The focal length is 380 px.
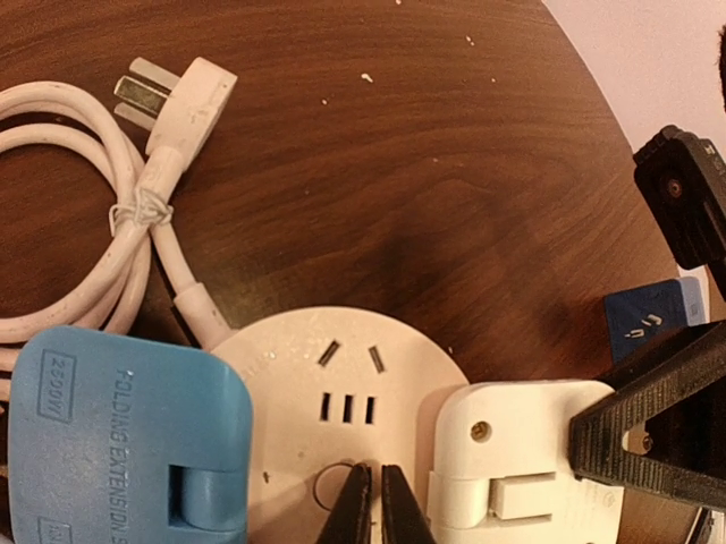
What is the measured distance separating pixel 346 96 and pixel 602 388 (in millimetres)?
157

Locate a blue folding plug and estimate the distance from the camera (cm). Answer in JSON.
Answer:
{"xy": [125, 441], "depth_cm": 6.1}

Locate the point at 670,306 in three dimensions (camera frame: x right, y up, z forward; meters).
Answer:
(0.185, -0.014, 0.187)

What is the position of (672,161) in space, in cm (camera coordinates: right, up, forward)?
(11.5, 4.7, 11.0)

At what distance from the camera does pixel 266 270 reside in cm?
13.0

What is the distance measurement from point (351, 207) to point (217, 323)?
0.075 meters

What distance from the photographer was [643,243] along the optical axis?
0.295m

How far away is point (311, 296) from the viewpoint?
136mm

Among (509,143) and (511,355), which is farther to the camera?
(509,143)

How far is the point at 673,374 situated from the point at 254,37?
20.7 centimetres

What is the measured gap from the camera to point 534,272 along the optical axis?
19.9cm

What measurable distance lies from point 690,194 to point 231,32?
0.672 feet

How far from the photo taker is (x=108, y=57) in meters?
0.112

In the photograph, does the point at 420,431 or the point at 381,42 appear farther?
the point at 381,42

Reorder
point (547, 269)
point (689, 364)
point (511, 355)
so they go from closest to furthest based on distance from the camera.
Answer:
point (689, 364), point (511, 355), point (547, 269)

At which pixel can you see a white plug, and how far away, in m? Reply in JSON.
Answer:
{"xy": [522, 452], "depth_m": 0.087}

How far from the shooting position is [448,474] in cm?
8.8

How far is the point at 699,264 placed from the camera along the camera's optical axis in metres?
0.114

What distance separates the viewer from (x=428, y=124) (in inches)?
7.24
